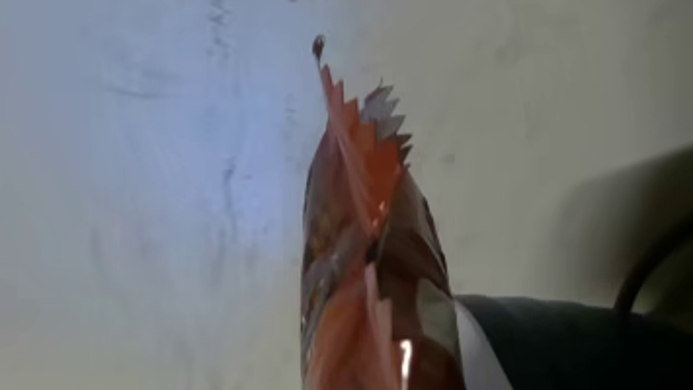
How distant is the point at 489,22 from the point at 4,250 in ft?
0.54

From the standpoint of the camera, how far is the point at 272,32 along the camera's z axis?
0.13 metres

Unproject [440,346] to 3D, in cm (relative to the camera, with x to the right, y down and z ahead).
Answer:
(1.0, 1.7, 6.9)

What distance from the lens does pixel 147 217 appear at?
17.9 centimetres

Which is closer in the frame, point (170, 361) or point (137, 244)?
point (137, 244)

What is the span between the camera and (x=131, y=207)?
0.18 meters

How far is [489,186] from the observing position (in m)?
0.15

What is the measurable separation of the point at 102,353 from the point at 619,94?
207 mm

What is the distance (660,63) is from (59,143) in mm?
136

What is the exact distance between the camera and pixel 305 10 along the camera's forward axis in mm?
122

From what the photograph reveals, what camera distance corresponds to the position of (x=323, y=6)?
12.0cm

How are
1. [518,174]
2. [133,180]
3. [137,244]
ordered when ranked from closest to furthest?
[518,174] < [133,180] < [137,244]

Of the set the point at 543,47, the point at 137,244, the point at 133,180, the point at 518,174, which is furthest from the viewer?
the point at 137,244

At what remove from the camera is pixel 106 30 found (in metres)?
0.13

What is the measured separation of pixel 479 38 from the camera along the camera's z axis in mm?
117

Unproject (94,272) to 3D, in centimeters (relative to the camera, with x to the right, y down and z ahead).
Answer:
(-7.9, 2.4, 20.3)

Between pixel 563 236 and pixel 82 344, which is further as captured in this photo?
pixel 82 344

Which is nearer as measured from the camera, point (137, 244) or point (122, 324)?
point (137, 244)

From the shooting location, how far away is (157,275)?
201mm

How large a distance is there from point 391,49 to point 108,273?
0.13 meters

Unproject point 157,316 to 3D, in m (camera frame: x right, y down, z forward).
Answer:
(-0.064, 0.042, 0.219)

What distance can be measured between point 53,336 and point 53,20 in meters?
0.15

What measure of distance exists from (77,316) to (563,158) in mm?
175
